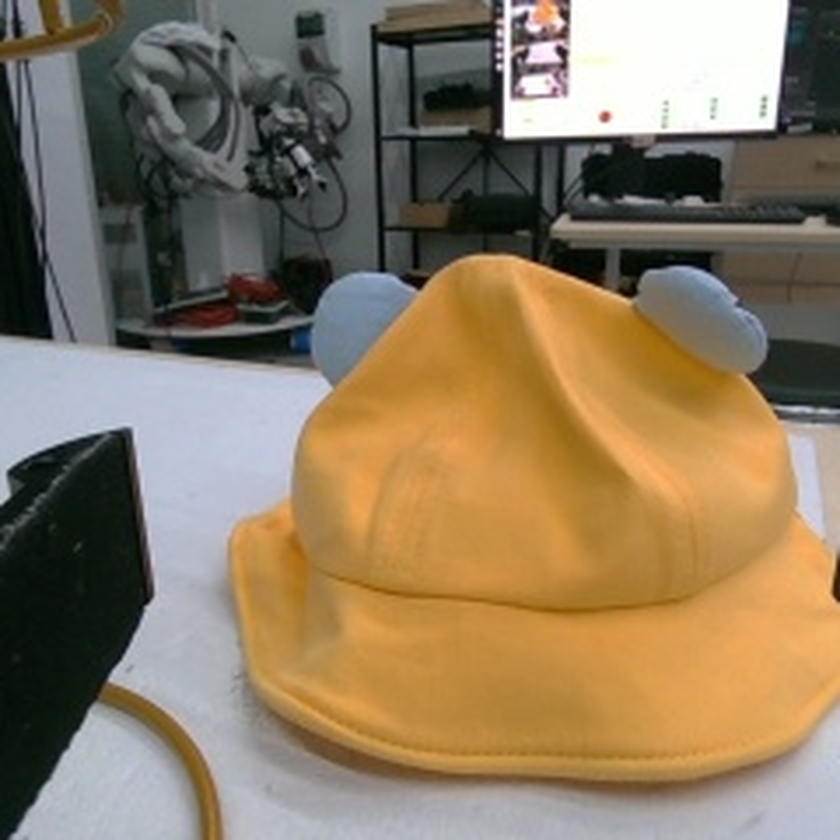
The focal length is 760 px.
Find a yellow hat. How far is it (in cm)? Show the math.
Pixel: (544, 526)
Edges: (537, 779), (562, 276)
Apparent span = √((562 - 537)² + (779 - 276)²) = 504 px
Physical span ≈ 14.9 cm
Depth = focal length · physical span / apparent span = 760 · 14.9 / 504 = 22.5 cm
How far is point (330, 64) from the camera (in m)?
3.40
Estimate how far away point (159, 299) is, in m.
3.13
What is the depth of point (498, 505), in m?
0.21
